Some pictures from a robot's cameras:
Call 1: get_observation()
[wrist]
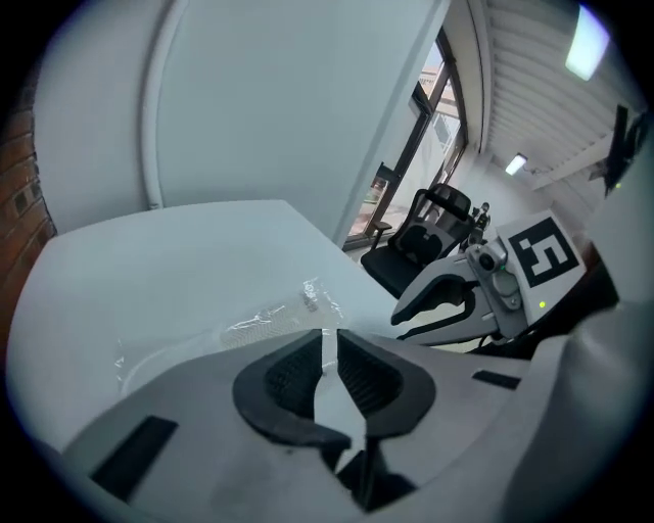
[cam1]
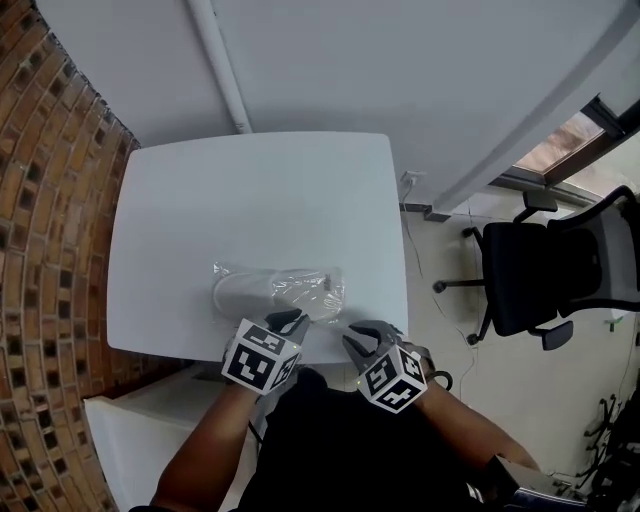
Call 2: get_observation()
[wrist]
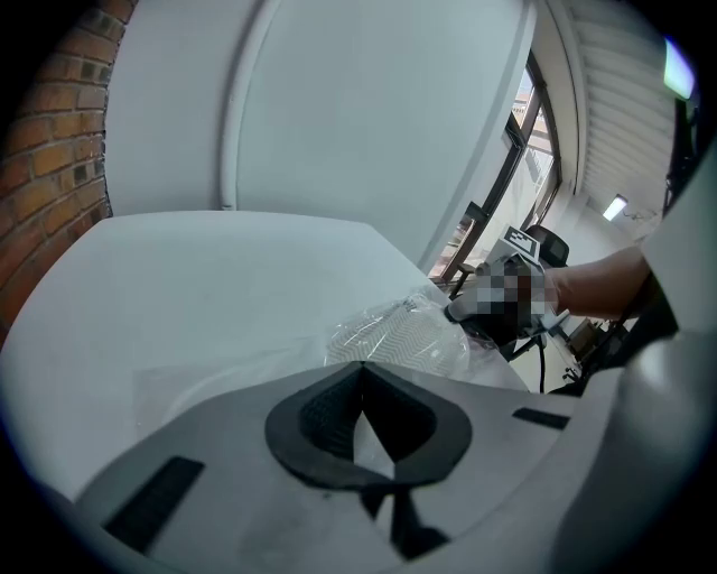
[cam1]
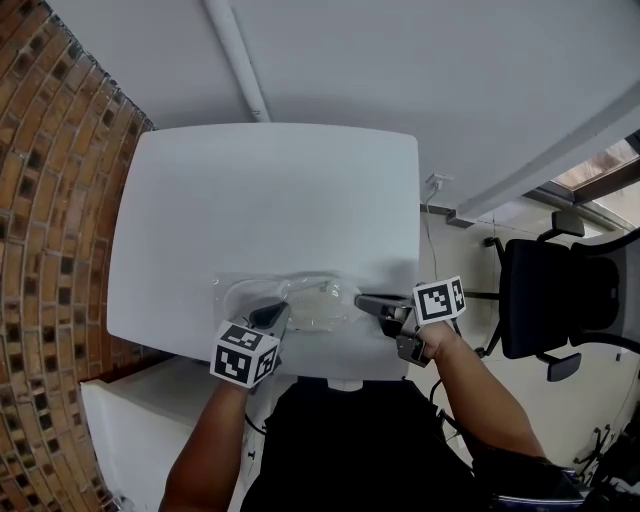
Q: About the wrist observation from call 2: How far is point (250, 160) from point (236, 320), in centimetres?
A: 43.8
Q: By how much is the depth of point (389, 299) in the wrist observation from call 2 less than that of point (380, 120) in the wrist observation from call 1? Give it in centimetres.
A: 35.4
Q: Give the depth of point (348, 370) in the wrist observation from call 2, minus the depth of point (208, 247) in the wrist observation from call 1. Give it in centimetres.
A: -16.6
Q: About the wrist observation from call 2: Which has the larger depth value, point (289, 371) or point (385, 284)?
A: point (385, 284)
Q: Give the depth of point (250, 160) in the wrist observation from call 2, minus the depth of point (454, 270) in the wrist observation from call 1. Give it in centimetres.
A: 19.7
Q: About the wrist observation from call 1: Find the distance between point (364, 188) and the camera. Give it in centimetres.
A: 84.1
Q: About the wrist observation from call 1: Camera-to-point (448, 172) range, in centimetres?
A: 282.6
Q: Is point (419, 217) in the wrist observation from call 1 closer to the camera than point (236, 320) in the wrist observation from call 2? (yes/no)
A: No
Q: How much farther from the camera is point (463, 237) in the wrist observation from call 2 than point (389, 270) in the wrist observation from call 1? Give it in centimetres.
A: 64.6
